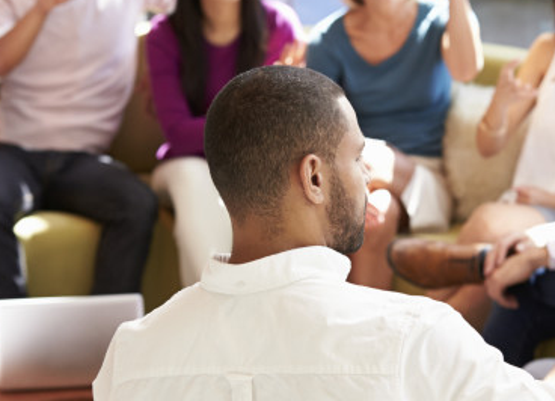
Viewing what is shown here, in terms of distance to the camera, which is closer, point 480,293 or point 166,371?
point 166,371

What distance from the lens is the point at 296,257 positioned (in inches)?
64.1

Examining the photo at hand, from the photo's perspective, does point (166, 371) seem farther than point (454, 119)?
No

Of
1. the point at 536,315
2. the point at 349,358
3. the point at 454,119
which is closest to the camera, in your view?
the point at 349,358

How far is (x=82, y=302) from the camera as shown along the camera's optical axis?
3.40 meters

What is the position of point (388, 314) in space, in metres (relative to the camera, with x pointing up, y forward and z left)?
(-0.13, 1.58, -0.12)

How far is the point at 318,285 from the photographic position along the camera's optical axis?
1624 millimetres

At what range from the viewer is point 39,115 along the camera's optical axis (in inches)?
185

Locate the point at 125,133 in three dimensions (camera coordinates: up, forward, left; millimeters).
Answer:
(228, 4932, 516)

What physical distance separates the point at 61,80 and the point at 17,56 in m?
0.18

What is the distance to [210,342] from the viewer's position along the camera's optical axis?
1.64m

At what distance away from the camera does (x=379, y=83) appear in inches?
173

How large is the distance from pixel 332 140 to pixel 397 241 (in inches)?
97.4

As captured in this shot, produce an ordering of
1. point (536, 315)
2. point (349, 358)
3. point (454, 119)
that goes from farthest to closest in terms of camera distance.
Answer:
point (454, 119)
point (536, 315)
point (349, 358)

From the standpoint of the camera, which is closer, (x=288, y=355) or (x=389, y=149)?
(x=288, y=355)

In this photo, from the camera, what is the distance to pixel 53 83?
469 cm

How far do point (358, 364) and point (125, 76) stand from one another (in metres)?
3.33

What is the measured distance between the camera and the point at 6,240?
4424 millimetres

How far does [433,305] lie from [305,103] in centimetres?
27

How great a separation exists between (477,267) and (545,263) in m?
0.22

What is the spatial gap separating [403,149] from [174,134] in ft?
2.35

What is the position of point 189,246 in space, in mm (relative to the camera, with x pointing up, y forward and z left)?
(-139, 4350, 266)

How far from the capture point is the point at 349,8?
456 cm
